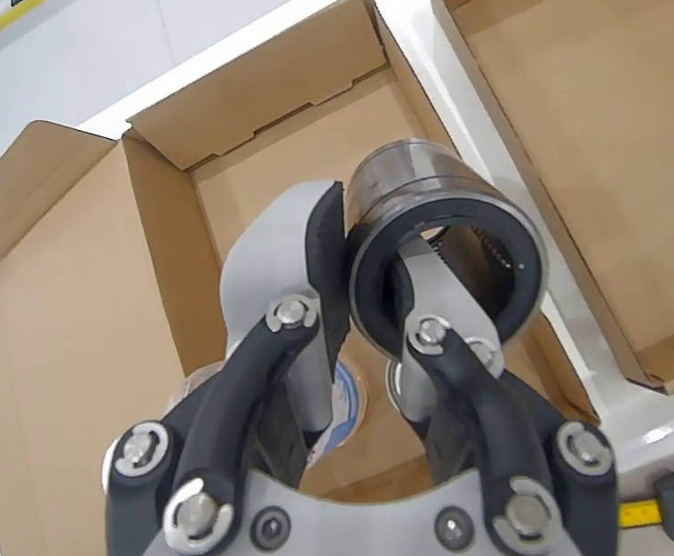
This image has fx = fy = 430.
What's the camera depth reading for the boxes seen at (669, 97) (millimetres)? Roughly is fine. 273 millimeters.
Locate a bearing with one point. (419, 182)
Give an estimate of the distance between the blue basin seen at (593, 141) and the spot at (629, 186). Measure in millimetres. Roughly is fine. No blue basin in this image.
